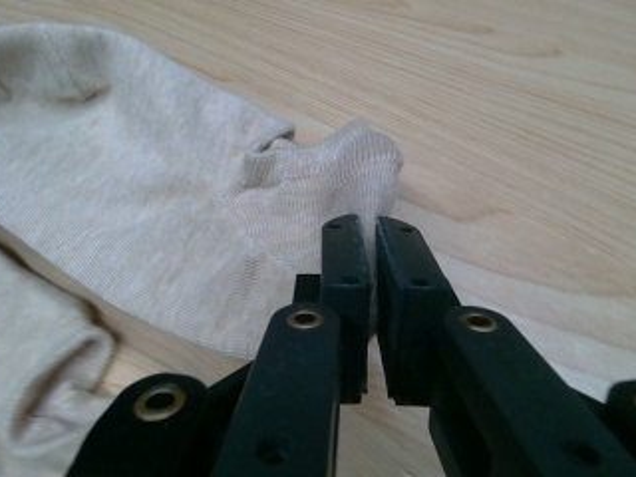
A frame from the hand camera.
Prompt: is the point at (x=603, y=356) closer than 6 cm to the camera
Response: no

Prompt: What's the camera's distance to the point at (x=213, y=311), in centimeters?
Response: Roughly 10.6 cm from the viewpoint.

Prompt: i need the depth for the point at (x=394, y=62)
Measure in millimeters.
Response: Close to 197 mm.

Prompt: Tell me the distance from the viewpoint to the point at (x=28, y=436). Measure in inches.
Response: 4.4 in.

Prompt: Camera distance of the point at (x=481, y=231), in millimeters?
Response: It's about 145 mm away.

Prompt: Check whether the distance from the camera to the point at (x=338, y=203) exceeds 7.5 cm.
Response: yes

